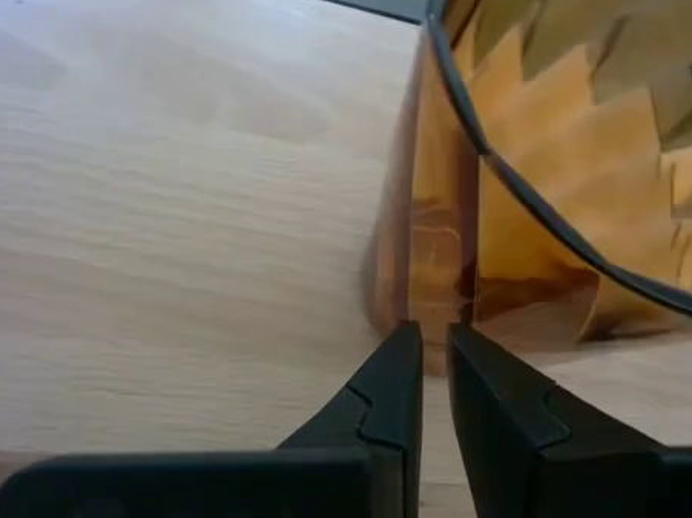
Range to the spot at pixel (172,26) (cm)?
Around 20.7 cm.
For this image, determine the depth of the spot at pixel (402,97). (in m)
Around 0.215 m.
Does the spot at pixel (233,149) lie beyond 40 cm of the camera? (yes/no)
No.
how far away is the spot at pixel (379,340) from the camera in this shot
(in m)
Around 0.171 m.
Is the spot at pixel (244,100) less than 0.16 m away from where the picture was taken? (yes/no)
No.
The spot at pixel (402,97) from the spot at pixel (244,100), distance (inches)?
Around 2.6 in.
